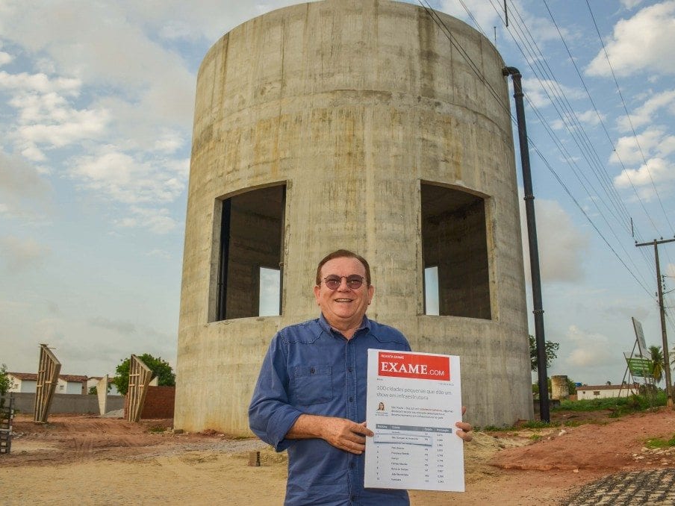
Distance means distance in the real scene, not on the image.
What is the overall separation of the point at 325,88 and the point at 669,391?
2076 centimetres

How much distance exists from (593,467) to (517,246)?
933 cm

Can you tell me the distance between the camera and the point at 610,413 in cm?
2022

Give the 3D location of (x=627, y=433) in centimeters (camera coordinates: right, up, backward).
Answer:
(602, -374, -1310)

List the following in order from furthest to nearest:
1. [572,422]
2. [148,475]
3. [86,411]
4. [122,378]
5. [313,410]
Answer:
[122,378] → [86,411] → [572,422] → [148,475] → [313,410]

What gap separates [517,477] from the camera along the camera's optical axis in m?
10.5

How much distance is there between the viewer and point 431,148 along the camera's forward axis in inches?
687

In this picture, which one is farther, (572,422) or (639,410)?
(639,410)

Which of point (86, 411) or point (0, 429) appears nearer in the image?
point (0, 429)

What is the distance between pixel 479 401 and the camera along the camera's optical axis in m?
16.3

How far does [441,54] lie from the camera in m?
18.5

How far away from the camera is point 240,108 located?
18620mm

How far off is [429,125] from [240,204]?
8.71m

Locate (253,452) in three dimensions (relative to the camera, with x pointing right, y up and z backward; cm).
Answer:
(-161, -384, -1223)

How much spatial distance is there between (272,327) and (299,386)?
44.0 feet

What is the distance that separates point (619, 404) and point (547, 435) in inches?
409

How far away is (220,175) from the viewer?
18503 millimetres

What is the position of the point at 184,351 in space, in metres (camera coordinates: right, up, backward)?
(-4.48, -2.86, -18.60)

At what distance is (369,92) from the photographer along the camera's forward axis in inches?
689

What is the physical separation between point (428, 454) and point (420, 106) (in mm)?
15700

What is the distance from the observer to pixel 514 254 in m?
18.8

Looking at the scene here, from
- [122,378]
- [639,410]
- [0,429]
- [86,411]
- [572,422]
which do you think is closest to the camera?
[0,429]

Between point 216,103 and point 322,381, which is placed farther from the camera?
point 216,103
